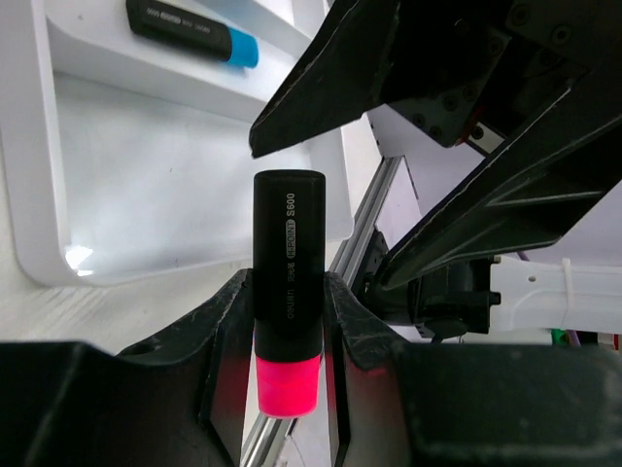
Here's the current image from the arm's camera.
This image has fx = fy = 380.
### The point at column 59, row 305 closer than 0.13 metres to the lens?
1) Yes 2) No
2

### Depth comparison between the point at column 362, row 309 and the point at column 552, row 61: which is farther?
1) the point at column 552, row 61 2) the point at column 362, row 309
1

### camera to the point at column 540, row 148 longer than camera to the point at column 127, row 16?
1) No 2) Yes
1

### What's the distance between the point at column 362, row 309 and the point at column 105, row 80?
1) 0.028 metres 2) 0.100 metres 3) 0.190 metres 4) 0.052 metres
3

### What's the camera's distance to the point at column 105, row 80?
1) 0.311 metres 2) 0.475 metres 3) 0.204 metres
3

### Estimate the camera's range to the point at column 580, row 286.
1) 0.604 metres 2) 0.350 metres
2

